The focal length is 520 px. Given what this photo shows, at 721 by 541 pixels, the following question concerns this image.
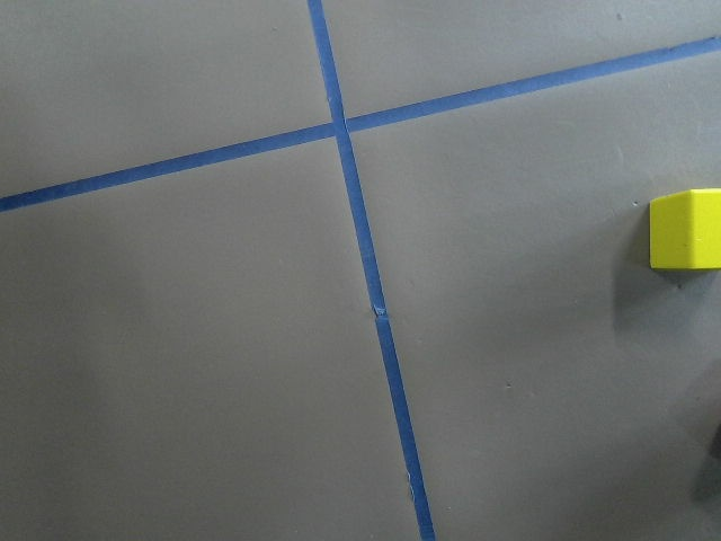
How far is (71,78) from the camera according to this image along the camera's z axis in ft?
1.23

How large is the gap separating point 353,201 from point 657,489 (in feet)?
0.96

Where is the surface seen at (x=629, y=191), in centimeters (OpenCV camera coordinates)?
(18.5, -5.7, 36.1)

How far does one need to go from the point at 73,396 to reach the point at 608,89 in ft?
1.43

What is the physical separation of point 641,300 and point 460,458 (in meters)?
0.17

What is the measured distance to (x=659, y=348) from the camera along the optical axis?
1.185 feet

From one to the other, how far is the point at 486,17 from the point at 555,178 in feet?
0.40

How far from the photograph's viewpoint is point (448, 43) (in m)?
0.36

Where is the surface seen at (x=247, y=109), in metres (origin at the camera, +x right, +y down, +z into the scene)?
(-0.080, -0.115, 0.369)

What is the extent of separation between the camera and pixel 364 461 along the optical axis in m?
0.37

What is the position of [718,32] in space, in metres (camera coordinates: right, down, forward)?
(0.246, -0.166, 0.357)

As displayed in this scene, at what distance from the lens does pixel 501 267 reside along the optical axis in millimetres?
365

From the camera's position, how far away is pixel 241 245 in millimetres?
370

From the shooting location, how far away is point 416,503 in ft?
1.21

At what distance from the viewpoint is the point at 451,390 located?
1.203 ft

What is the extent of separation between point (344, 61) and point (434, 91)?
0.07 metres

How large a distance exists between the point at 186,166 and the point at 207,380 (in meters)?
0.15

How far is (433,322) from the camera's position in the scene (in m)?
0.37
